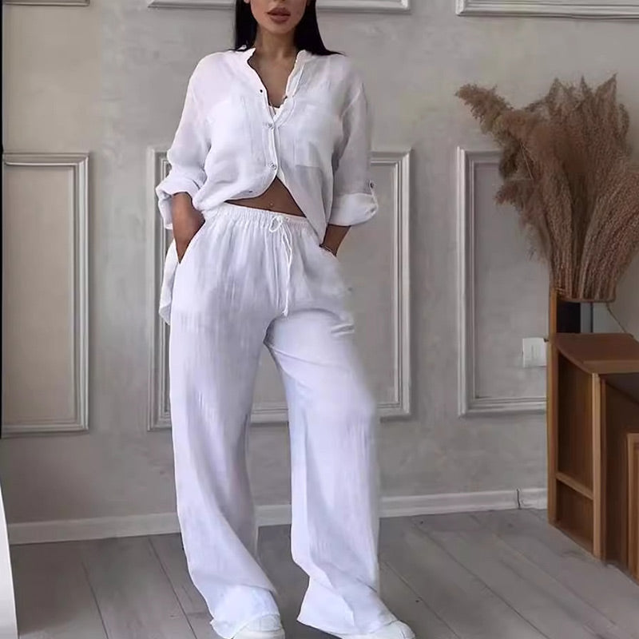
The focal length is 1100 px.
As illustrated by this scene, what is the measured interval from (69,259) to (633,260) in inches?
66.7

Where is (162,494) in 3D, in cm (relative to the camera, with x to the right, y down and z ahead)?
(-45, 50, 315)

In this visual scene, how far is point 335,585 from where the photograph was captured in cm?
220

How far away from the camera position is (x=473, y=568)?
2.79 m

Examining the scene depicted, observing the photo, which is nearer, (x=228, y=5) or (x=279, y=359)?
(x=279, y=359)

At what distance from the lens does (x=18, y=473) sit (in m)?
3.04

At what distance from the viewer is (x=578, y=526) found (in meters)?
3.13

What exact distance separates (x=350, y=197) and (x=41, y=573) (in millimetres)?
1266

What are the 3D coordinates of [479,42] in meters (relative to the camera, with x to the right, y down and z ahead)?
(0.47, -0.82, 3.24)

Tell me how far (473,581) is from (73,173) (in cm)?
151

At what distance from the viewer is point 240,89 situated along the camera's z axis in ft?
7.30

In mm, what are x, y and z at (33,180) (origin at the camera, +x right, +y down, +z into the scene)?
(-776, -379, 2977)

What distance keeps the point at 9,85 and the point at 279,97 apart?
1.04m

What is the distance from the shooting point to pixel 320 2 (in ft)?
10.1

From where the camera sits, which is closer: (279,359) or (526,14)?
(279,359)

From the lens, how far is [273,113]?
2.21 metres

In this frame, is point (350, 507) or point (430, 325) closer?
point (350, 507)

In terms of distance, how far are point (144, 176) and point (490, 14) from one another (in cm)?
112

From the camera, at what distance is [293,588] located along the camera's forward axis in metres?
2.64

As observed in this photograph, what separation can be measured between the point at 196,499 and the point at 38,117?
1.29 m

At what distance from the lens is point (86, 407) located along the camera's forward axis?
3053 mm
